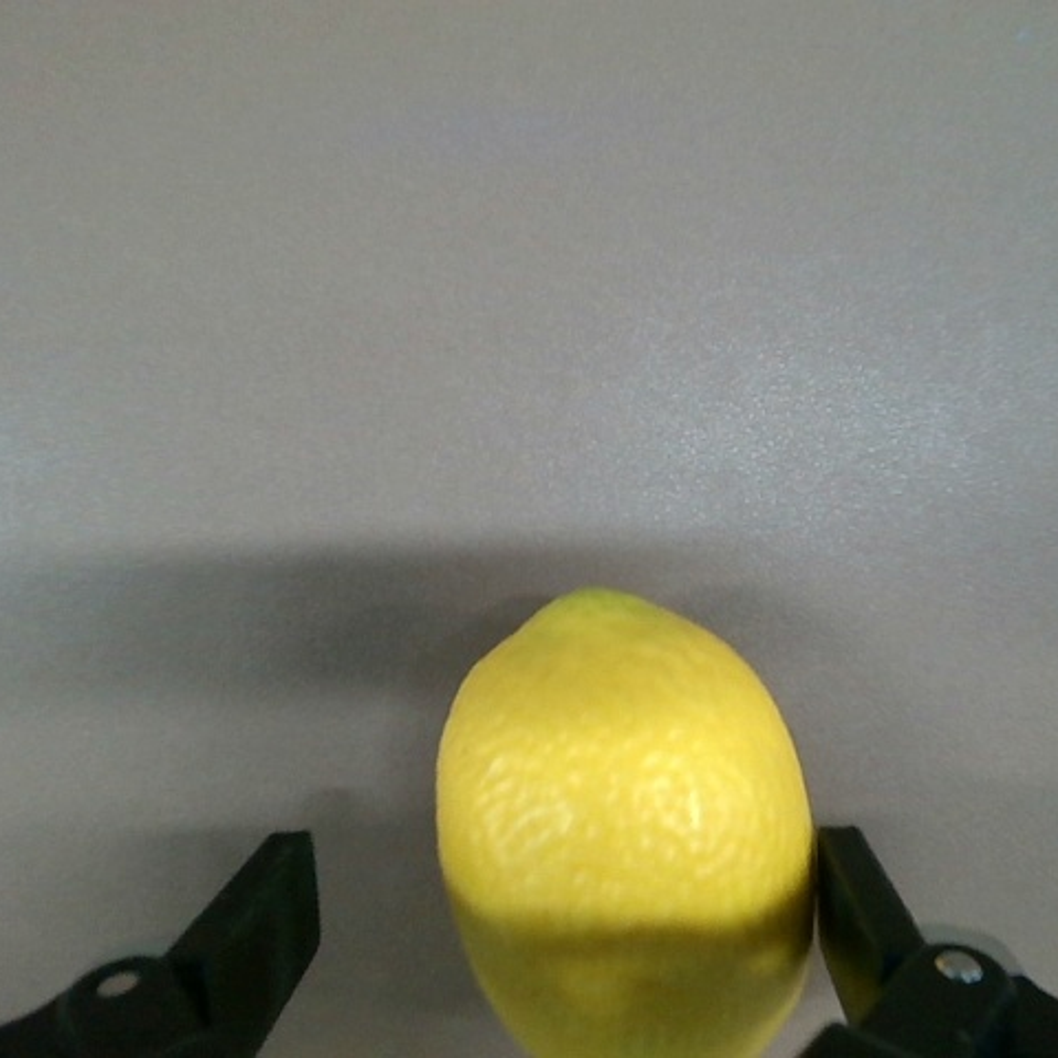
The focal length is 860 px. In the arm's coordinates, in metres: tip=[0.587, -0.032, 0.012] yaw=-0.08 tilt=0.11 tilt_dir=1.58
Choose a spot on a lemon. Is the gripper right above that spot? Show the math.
Lemon: at (627, 832)
Going straight down, the gripper lands at: (568, 842)
Gap right in the picture ≈ 0.012 m
Gap up in the picture ≈ 0.018 m
Picture right, in the arm's axes = (cos(yaw), sin(yaw)) = (cos(-0.08), sin(-0.08)) = (0.997, -0.080)
Picture up, in the arm's axes = (-sin(yaw), cos(yaw)) = (0.080, 0.997)
Move = gap right × picture right + gap up × picture up = 0.012 × (0.997, -0.080) + 0.018 × (0.080, 0.997) = (0.013, 0.017) m
Goal = tip + move = (0.587, -0.032) + (0.013, 0.017) = (0.600, -0.015) m
Length of the move = √(0.013² + 0.017²) = 0.021 m
Lined up (within 0.02 m)? 0.021 ≥ 0.02, so no
